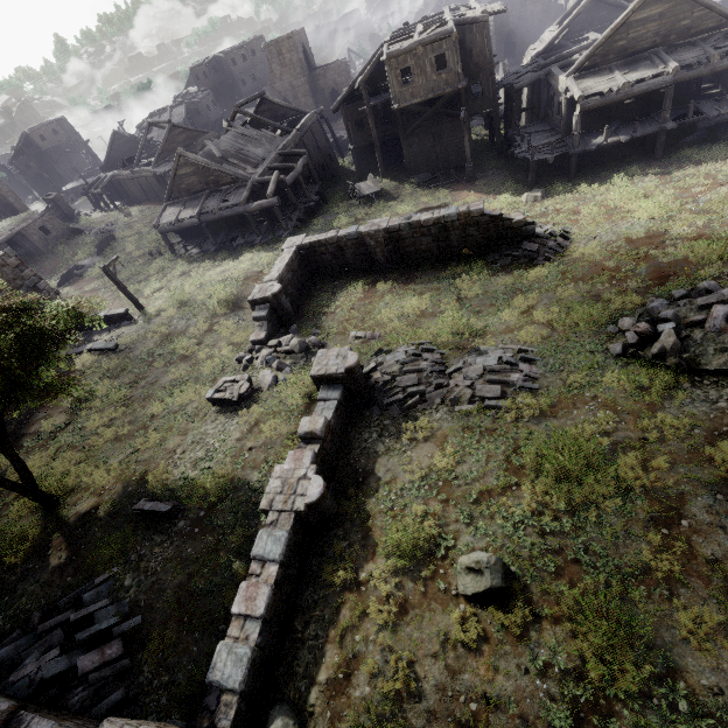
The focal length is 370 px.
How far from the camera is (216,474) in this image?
1264 cm

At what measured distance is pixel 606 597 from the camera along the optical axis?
6702 millimetres

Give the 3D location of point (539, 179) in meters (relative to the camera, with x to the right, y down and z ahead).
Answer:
(11.90, -12.52, 25.20)

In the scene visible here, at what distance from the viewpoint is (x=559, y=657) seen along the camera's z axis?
20.0 ft

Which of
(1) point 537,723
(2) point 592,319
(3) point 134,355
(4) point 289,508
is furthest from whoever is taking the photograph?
(3) point 134,355

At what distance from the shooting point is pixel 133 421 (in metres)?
16.0

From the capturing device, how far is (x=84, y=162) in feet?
241

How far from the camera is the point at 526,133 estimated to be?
87.5 feet

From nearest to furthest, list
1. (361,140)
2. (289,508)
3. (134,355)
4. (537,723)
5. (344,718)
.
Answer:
(537,723) → (344,718) → (289,508) → (134,355) → (361,140)

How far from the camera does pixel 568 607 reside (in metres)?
6.78

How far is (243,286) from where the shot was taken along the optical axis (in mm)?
22869

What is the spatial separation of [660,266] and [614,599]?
489 inches

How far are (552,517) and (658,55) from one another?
2694cm

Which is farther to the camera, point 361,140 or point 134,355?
point 361,140

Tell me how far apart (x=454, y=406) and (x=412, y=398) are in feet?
5.12

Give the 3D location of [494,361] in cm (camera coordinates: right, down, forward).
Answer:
(434, -10, 1240)

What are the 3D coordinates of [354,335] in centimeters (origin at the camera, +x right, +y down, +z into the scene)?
(-43, -126, 1652)

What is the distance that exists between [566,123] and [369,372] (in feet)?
71.6

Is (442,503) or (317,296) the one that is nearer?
(442,503)

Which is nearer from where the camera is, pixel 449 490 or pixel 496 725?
pixel 496 725

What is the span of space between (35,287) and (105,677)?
2277cm

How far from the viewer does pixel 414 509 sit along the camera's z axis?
374 inches

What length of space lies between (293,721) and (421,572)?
11.7 ft
